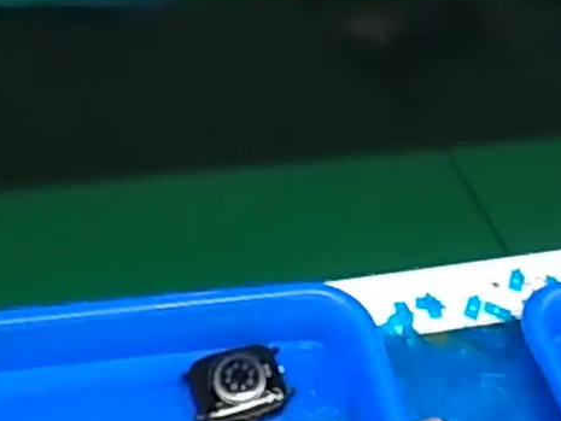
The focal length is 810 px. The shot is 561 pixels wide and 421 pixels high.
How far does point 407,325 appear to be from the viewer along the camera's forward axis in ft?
1.459

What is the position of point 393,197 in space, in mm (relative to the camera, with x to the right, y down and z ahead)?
(79, -10, 566)

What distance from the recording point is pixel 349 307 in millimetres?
414

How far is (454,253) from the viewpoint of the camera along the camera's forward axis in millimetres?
555

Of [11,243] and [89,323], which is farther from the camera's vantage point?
[11,243]

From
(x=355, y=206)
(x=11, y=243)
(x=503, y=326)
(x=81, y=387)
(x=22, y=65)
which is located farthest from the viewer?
(x=22, y=65)

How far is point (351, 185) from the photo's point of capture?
22.52 inches

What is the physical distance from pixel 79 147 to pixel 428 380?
63.2 centimetres

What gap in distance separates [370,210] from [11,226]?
240 mm

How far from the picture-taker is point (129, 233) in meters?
0.557

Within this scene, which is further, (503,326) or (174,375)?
(503,326)

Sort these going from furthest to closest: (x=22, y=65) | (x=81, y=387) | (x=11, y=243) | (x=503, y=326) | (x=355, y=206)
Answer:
(x=22, y=65)
(x=355, y=206)
(x=11, y=243)
(x=503, y=326)
(x=81, y=387)

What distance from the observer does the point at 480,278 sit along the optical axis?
47.3 centimetres

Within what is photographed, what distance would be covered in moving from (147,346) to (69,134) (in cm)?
58.5

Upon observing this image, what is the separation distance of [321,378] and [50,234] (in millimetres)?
222

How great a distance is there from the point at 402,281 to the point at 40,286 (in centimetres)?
23.6

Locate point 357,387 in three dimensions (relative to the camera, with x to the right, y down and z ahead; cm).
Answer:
(3.7, 8.5, 40.2)

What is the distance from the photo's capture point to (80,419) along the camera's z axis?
387mm

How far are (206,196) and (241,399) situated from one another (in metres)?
0.208

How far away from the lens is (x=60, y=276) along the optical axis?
0.539m

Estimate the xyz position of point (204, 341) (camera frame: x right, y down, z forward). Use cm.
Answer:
(-3.7, 6.4, 40.4)

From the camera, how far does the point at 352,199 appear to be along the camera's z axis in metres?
0.572
